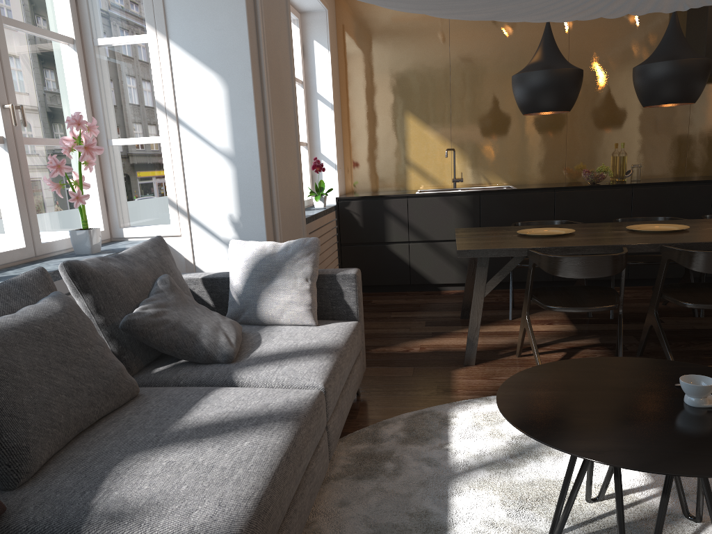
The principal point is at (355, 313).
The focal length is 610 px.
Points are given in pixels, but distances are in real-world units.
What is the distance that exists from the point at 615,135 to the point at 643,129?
0.25 metres

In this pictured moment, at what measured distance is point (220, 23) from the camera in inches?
128

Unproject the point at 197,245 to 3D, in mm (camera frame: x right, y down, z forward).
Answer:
(-919, -396, 3573)

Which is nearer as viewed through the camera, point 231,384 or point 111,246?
point 231,384

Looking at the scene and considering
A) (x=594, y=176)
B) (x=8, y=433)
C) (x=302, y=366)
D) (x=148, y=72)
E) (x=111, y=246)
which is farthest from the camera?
(x=148, y=72)

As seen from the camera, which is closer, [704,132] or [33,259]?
[33,259]

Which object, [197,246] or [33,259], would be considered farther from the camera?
[197,246]

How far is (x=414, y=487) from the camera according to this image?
7.44 feet

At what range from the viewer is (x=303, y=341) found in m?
2.70

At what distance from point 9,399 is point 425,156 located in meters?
5.01

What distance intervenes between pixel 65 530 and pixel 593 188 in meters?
4.92

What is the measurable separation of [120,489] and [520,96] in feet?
10.3

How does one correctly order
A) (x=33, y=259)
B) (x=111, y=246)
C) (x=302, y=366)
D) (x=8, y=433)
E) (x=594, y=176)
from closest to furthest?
(x=8, y=433) → (x=302, y=366) → (x=33, y=259) → (x=111, y=246) → (x=594, y=176)

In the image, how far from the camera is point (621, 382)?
1.93 m

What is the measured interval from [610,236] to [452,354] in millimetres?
1162

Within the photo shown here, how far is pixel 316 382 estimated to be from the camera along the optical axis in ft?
7.45

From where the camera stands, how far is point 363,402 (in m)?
3.13

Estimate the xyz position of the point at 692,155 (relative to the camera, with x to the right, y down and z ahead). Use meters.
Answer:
(3.11, -1.46, 5.67)

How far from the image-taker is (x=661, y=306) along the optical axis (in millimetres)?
4646

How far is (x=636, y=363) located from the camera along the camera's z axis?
2.09 metres

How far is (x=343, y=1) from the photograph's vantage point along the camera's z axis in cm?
578

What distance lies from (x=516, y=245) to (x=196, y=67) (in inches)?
79.3

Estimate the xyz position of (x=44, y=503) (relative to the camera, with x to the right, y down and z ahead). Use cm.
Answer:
(-75, 46, 148)
